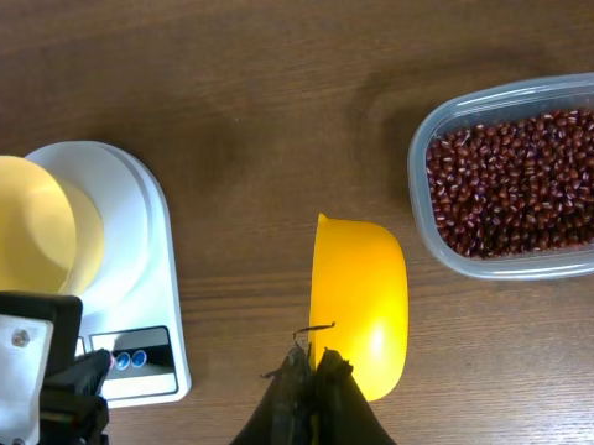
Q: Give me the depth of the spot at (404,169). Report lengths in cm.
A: Approximately 32 cm.
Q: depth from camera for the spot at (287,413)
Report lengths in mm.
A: About 63 mm from the camera.
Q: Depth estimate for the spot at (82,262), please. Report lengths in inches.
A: 11 in from the camera.
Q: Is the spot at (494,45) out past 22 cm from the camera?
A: yes
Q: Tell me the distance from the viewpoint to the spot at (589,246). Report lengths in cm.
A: About 25 cm.
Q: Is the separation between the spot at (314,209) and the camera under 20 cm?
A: no
